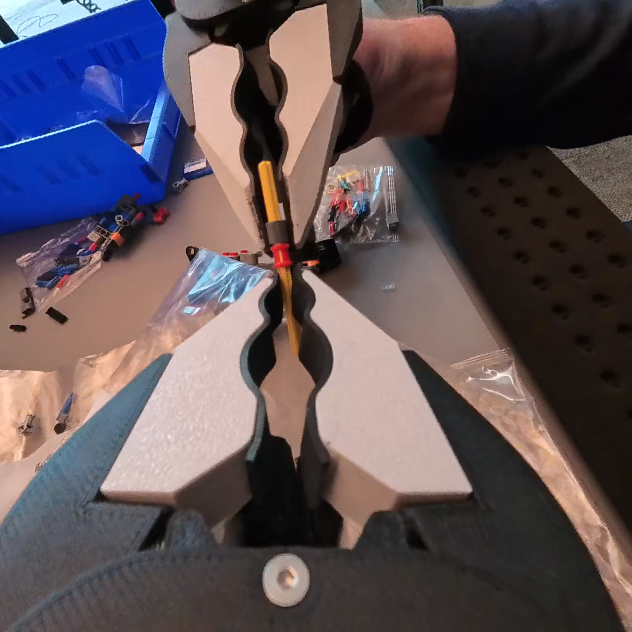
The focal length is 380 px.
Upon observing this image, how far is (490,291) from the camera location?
26.1 cm

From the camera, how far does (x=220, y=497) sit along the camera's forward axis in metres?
0.067

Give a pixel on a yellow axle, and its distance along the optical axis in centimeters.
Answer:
(271, 200), 13.8 centimeters

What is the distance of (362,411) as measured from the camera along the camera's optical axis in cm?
7.9

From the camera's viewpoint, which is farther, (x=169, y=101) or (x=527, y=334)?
(x=169, y=101)

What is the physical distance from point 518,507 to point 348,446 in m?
0.029

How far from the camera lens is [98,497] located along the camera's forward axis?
2.37 inches

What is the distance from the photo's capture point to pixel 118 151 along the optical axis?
12.80 inches

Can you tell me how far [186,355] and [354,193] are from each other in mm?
277

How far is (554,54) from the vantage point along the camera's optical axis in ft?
0.862

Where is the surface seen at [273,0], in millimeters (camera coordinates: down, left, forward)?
(-135, 19, 162)

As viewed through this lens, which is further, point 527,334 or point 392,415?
point 527,334

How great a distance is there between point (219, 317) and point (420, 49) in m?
0.238

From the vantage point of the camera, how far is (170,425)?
7.3 centimetres

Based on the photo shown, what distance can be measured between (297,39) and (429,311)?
183 mm

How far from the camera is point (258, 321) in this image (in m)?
0.105

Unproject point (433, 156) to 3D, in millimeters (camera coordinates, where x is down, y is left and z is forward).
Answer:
(-129, -95, 317)

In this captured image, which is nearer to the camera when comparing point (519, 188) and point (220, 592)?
point (220, 592)
